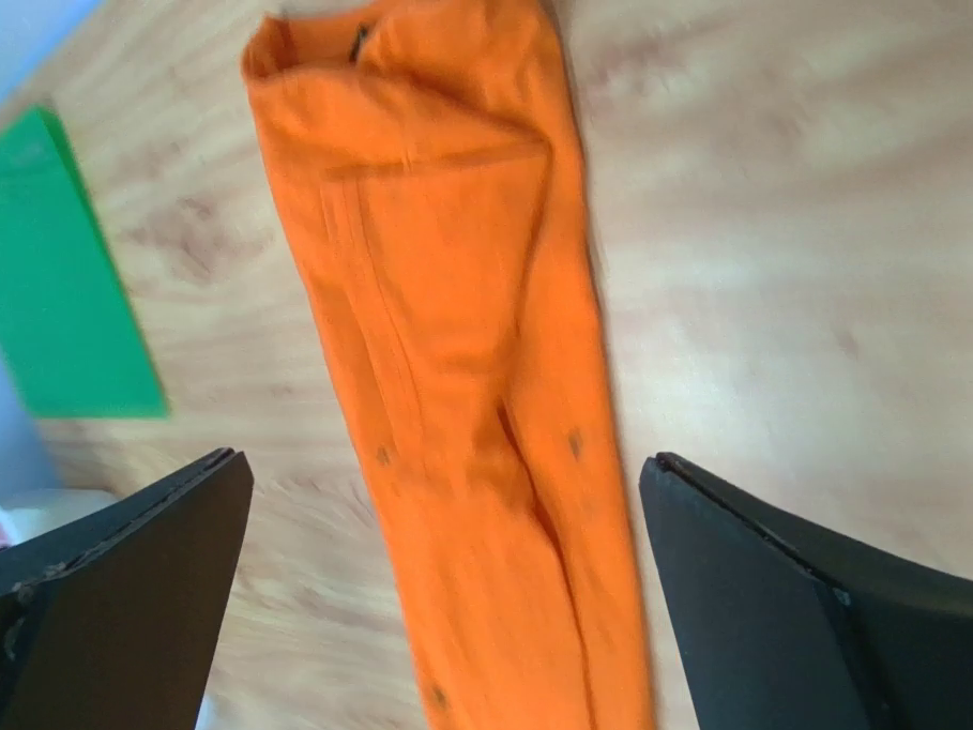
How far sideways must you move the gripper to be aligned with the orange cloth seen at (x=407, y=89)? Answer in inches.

left 0.6

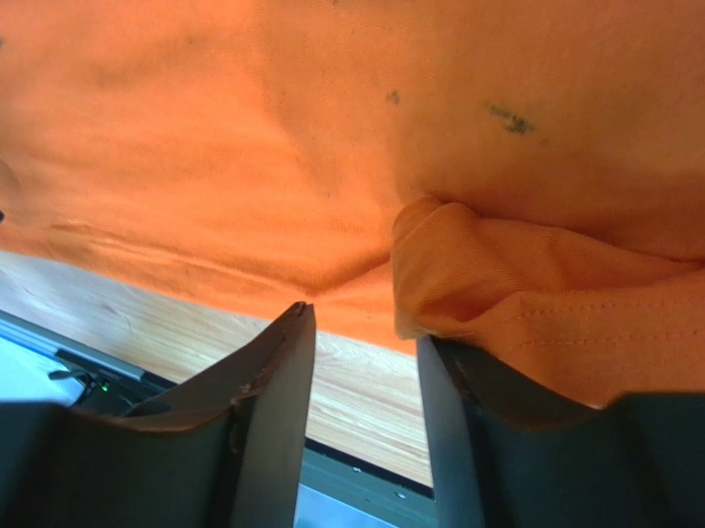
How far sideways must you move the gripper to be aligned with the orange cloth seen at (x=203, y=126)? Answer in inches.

left 2.1

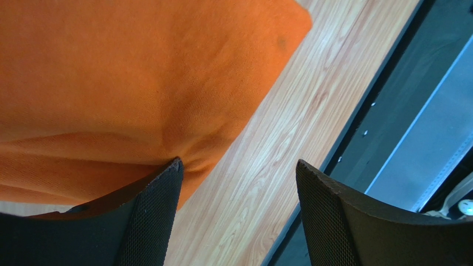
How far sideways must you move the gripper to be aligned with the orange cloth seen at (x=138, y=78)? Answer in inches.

left 2.1

